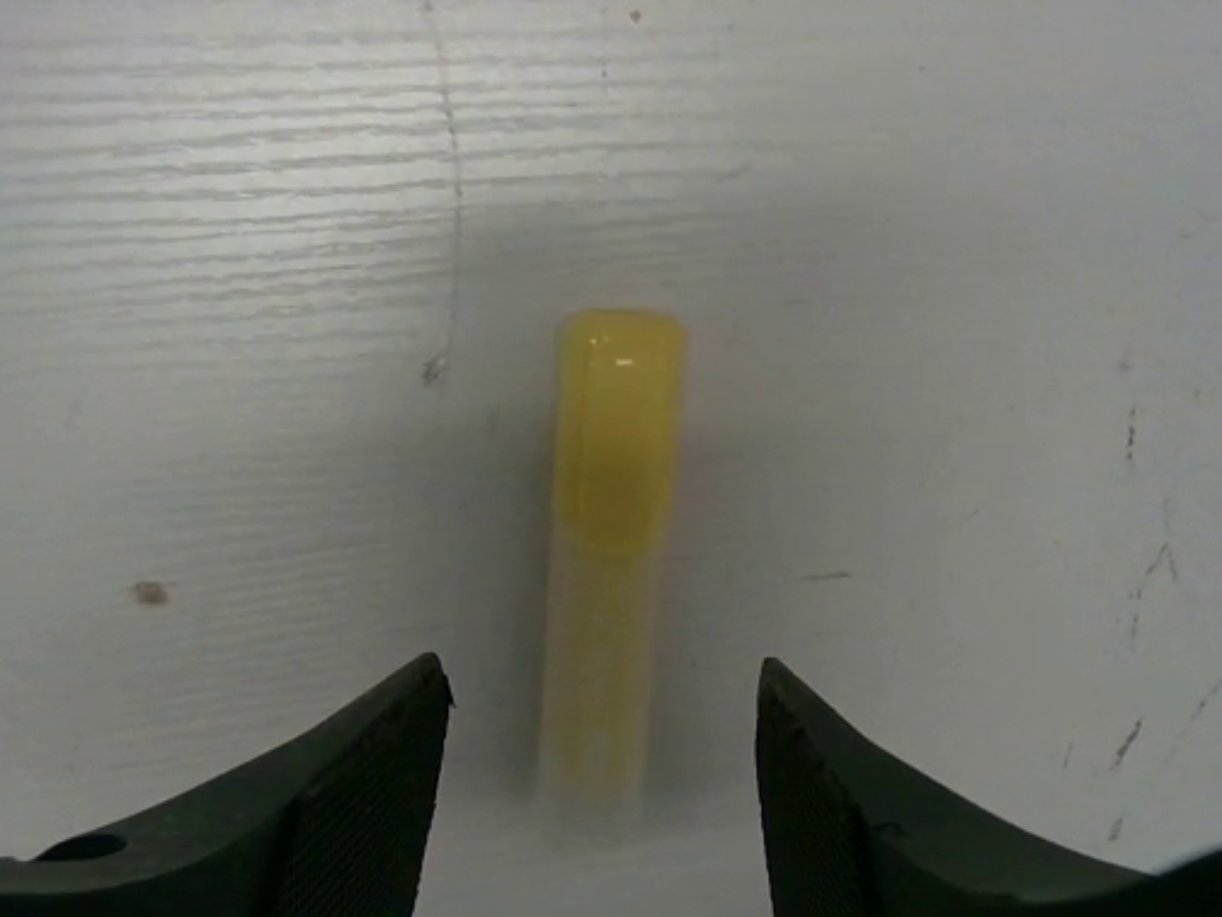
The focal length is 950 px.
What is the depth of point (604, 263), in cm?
18.5
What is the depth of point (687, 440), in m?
0.198
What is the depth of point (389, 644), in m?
0.204
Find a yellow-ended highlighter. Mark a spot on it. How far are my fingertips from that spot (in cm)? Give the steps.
Where the fingertips would meet: pixel (598, 680), depth ≈ 14.9 cm
Yellow-ended highlighter: pixel (619, 355), depth ≈ 17.8 cm
Forward = object depth - fingertip depth = 17.8 - 14.9 = 2.9 cm
Right of the fingertips ≈ 0.3 cm
Down from the fingertips ≈ -5.8 cm
Distance = √(forward² + right² + down²) = √(2.9² + 0.3² + (-5.8)²) = 6.5 cm
